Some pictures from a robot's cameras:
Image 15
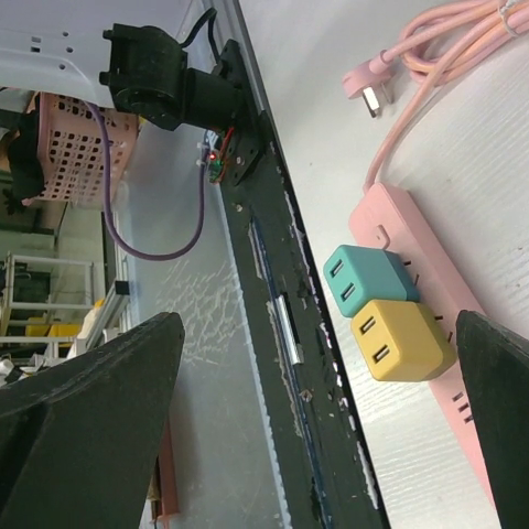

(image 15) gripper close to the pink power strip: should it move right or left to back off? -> Left.
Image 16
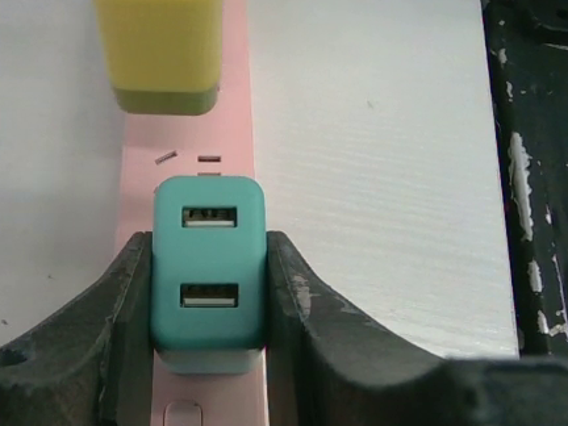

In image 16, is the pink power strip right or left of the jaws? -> Left.
